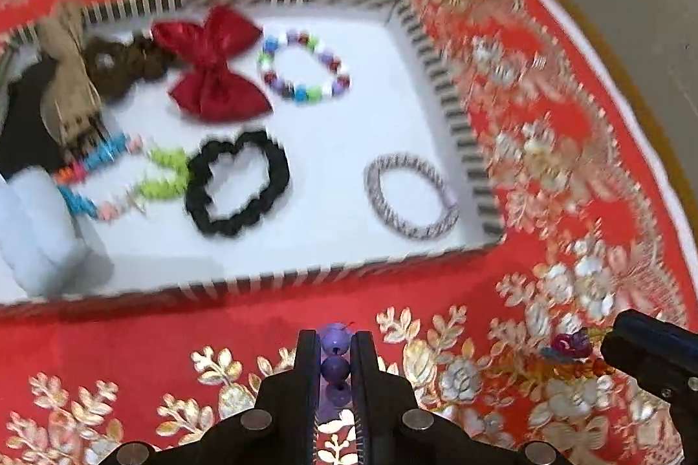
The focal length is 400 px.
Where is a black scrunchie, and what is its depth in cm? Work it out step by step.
Position in the image: (213, 149)
Edge pixels: (200, 149), (265, 213)
Apparent size = √((265 - 200)² + (213 - 149)²) = 91 px
Real size ≈ 5.3 cm
Depth = focal length · real size / apparent size = 400 · 5.3 / 91 = 23.3 cm
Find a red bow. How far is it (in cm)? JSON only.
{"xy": [213, 94], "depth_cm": 23.6}
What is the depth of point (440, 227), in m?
0.25
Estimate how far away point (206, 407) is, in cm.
19.0
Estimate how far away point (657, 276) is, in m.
0.28
